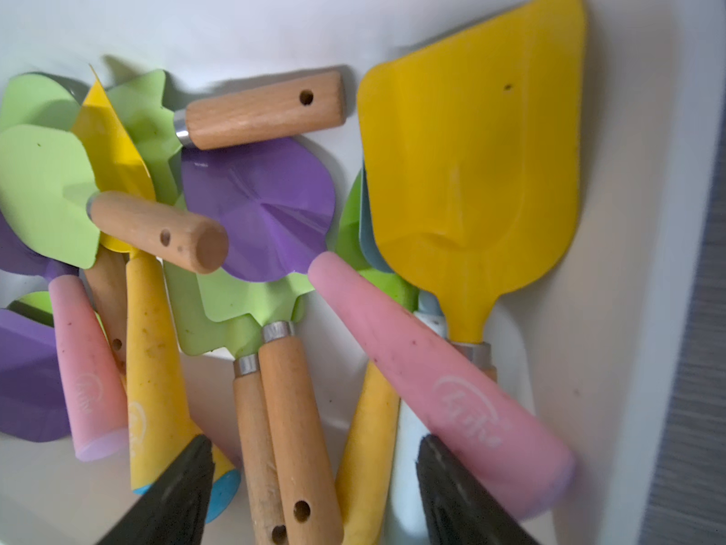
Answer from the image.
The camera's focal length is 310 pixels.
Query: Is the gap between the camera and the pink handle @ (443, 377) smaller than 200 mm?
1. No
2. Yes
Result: 2.
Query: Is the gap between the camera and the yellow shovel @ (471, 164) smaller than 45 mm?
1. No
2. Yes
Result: 1.
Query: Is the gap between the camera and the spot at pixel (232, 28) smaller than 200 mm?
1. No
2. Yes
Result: 2.
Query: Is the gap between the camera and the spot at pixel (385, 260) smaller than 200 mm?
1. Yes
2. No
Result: 1.
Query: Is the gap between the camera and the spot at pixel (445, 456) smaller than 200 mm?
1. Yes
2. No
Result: 1.
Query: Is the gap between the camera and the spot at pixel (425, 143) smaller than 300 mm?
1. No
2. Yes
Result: 2.
